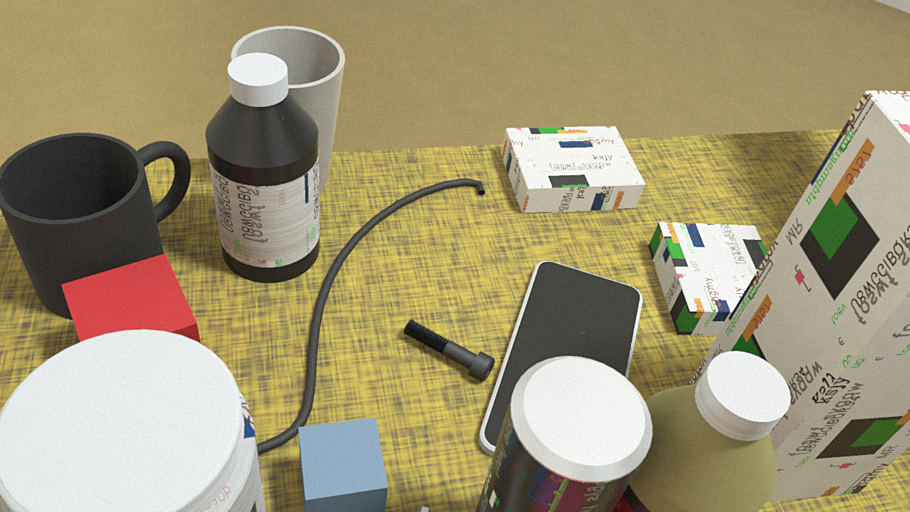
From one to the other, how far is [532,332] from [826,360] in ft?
0.577

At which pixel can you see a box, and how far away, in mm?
(704, 272), 493 mm

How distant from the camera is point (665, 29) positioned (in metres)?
2.071

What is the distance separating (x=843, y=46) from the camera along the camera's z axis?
212.6 cm

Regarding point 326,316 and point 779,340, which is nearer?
point 779,340

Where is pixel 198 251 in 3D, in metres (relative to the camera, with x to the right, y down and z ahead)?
(-0.163, -0.003, 0.487)

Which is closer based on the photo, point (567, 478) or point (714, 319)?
point (567, 478)

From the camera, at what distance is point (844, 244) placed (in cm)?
31.6

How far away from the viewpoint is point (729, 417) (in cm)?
26.9

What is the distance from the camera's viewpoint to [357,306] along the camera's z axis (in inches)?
18.58

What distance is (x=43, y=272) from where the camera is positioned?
41.3 cm

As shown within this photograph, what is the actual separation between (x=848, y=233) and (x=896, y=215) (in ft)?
0.088

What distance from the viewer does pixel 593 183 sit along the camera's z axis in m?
0.540

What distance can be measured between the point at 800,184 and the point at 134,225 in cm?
49.1

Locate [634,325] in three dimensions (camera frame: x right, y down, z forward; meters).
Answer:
(0.112, 0.043, 0.477)

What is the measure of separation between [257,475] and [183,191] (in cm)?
26.4

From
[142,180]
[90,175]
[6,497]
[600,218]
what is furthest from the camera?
[600,218]

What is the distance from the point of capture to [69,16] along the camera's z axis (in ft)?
5.819
